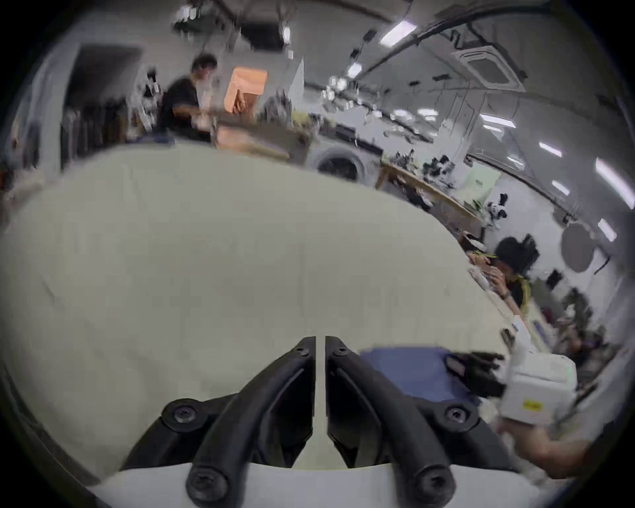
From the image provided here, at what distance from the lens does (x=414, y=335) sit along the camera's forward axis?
285mm

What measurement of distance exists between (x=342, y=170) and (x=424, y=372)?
1.534 meters

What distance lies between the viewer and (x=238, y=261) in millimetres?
280

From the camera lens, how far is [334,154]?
1.365m

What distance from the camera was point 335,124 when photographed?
21.743 feet

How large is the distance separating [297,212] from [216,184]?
24.4 cm

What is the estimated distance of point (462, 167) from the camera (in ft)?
16.492

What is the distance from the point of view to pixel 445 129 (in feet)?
15.173

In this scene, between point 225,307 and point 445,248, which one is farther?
point 445,248

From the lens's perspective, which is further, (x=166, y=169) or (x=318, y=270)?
(x=166, y=169)

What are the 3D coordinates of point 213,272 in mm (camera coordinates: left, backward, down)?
(150, -245, 26)

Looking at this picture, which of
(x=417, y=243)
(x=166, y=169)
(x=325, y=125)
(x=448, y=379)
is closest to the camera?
(x=448, y=379)

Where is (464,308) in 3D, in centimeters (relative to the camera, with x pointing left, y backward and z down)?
(-40.6, -40.7, 15.1)

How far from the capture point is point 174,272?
0.212m

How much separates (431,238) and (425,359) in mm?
670

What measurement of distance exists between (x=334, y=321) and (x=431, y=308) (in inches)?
9.88

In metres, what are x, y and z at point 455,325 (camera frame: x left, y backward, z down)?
(-0.319, -0.342, 0.165)

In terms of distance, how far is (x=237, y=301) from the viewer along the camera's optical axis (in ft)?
0.740

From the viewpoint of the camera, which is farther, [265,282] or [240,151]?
[240,151]

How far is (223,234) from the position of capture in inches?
12.19

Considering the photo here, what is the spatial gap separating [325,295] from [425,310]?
0.230 metres

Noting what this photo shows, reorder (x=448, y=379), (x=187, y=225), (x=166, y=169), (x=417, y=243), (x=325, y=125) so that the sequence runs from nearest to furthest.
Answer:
(x=448, y=379)
(x=187, y=225)
(x=166, y=169)
(x=417, y=243)
(x=325, y=125)

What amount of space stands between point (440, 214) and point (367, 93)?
19.764ft
